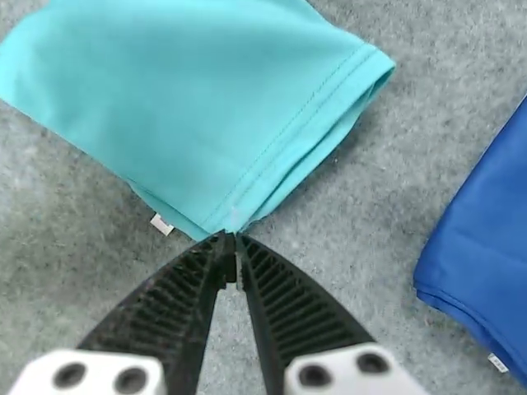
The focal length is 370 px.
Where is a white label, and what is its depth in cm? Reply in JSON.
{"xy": [160, 223], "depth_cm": 23.6}
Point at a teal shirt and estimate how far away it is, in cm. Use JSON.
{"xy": [207, 108], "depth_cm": 21.4}
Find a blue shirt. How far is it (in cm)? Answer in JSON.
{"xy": [486, 248], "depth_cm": 21.8}
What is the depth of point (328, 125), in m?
0.209
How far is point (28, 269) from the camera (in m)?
0.242
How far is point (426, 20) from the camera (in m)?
0.217
